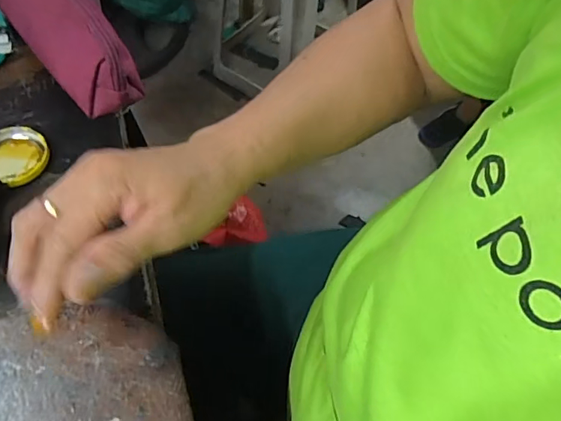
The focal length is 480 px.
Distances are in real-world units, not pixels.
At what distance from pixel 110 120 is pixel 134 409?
25.7 centimetres

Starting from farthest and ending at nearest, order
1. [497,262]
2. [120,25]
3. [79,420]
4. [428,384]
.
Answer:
1. [120,25]
2. [79,420]
3. [428,384]
4. [497,262]

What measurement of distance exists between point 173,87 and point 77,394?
4.337ft

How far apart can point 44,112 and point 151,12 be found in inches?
47.80

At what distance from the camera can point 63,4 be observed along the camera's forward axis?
39.8 centimetres

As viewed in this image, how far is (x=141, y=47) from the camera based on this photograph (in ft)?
4.840

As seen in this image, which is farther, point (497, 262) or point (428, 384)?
point (428, 384)

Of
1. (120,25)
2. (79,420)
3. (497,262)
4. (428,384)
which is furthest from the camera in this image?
(120,25)

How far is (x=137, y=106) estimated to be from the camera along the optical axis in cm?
143.8

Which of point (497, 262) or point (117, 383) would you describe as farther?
point (117, 383)

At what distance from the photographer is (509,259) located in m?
0.201

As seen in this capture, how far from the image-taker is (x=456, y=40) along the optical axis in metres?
0.284

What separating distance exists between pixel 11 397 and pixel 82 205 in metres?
0.146

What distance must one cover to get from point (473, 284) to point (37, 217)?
8.43 inches

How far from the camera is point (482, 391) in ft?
0.701

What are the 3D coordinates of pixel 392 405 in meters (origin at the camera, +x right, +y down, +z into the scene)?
(0.058, 0.104, 0.260)

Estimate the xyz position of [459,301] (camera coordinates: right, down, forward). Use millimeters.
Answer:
(79, 41, 222)

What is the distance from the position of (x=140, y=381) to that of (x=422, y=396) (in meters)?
0.165

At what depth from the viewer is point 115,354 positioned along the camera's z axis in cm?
29.7

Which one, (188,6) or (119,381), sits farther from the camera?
(188,6)

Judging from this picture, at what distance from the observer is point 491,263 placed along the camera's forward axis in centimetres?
20.8

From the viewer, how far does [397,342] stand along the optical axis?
252 millimetres

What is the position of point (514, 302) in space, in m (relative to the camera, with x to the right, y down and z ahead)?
(0.093, 0.037, 0.203)
